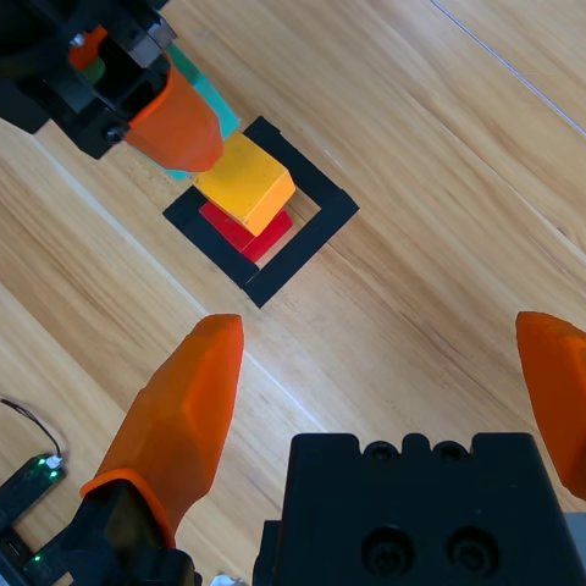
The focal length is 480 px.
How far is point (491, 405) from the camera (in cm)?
33.4
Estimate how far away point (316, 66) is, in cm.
35.7
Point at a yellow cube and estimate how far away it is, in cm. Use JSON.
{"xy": [248, 182], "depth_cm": 26.7}
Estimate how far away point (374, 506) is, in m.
0.071
